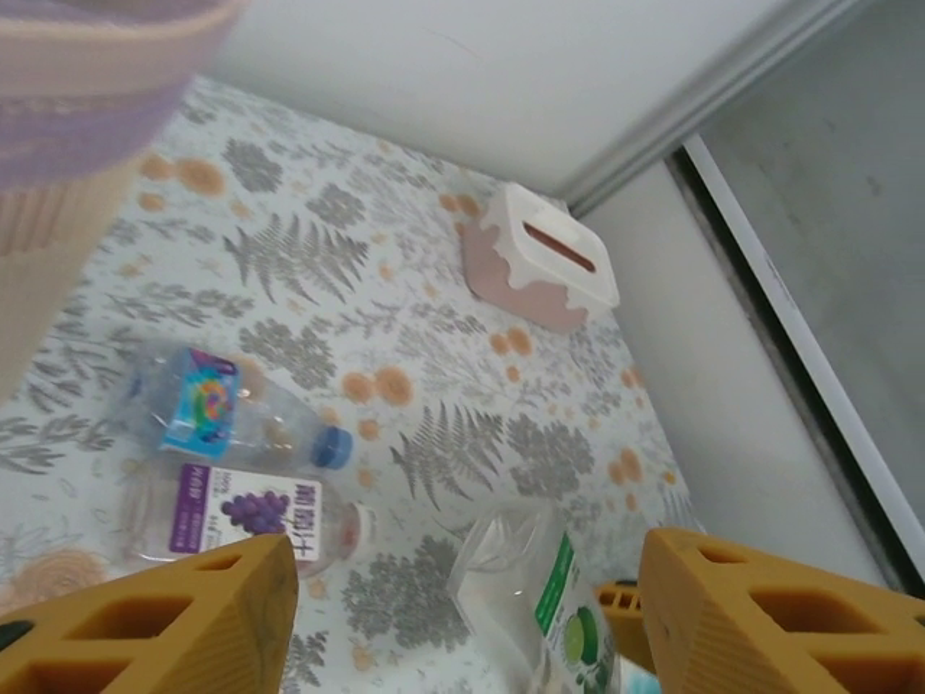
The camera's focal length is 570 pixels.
Swiping the grape-label bottle near column 246, row 521 away from the gripper: right or left, from the camera's view?
Answer: left
Assuming x increases rightward, does the blue-capped bottle near column 231, row 412 have a smaller x-coordinate than the image's centre pixel?
Answer: yes
Gripper yanks the grape-label bottle near column 246, row 521 sideways, camera view: which way does it go, right or left?
Answer: right
Is it false that the blue-capped bottle near column 231, row 412 sits left of the photo's centre?
Answer: no
